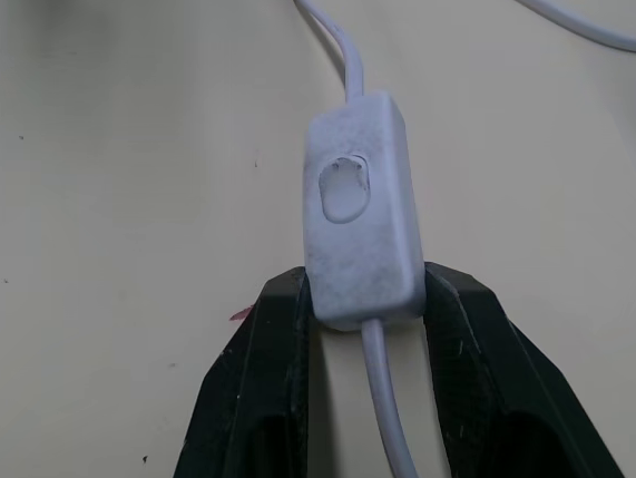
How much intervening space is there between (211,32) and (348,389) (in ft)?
0.45

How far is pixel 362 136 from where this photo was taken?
99 mm

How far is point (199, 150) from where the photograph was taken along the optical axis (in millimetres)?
133

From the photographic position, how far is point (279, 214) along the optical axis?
0.12 m

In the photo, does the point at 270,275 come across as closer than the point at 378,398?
No

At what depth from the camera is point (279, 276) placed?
0.295 ft

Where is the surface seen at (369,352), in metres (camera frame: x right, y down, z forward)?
(0.010, 0.022, 0.085)

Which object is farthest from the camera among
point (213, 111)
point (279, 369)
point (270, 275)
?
point (213, 111)

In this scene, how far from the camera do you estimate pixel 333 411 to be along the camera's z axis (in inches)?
3.67

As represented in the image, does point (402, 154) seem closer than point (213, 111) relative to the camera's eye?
Yes

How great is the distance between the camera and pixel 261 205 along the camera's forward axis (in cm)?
12.3

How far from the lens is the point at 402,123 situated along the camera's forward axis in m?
0.11

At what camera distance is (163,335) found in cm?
10.3

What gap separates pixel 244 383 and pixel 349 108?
2.64 inches

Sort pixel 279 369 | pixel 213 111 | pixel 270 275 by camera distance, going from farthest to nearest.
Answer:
pixel 213 111
pixel 270 275
pixel 279 369

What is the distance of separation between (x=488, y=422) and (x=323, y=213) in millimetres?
51

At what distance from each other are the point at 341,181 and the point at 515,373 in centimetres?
5.1

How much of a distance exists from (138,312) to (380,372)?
59 mm

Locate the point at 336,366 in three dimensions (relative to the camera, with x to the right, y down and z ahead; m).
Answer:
(0.004, 0.028, 0.099)

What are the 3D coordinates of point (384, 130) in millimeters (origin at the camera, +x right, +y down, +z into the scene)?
(15, -24, 97)

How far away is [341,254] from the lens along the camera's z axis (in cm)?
8.9

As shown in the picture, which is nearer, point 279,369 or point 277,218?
point 279,369
